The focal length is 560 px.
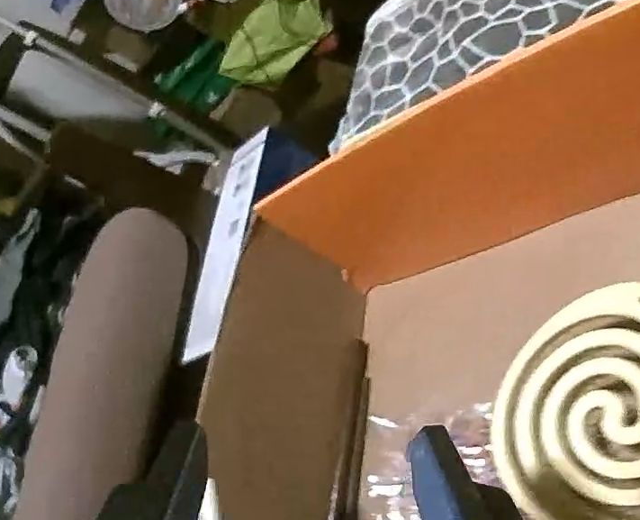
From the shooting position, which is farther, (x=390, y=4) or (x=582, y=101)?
(x=390, y=4)

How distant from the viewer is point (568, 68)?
174mm

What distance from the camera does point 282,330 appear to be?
0.929ft

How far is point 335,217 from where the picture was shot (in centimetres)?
27.8

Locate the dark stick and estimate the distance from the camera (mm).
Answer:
(352,458), 281 mm

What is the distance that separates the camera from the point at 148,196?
0.853m

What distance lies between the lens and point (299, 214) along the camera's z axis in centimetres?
28.2

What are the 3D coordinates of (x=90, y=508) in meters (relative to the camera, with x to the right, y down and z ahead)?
(-0.295, 0.316, 0.618)

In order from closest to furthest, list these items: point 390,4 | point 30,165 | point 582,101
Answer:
point 582,101
point 390,4
point 30,165

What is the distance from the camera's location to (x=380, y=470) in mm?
266

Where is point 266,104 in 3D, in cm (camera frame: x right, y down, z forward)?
(-14.4, -42.7, 148.4)

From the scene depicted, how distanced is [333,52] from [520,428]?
3.931ft

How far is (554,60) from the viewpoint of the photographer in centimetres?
17.3

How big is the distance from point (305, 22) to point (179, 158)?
1.355 ft

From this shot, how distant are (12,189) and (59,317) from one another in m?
0.398

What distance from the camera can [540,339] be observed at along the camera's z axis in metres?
0.187

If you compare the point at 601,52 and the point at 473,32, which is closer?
the point at 601,52

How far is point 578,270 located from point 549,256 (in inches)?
0.74
